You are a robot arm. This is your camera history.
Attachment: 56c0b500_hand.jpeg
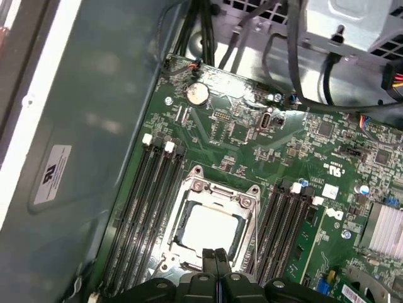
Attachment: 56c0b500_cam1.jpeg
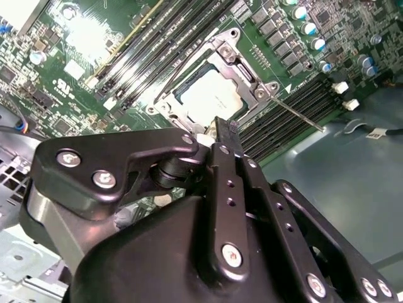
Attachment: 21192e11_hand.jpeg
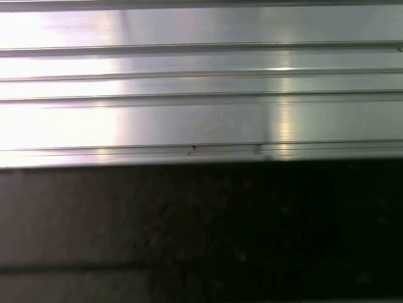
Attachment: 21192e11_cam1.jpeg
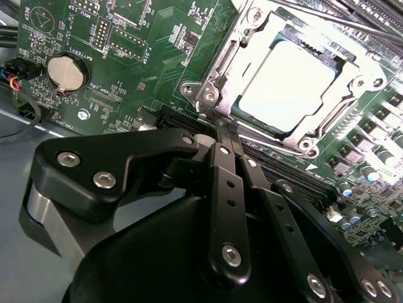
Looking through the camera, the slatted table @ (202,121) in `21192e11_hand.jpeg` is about 205 mm away.
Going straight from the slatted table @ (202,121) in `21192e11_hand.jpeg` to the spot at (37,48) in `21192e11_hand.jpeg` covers 144 mm.
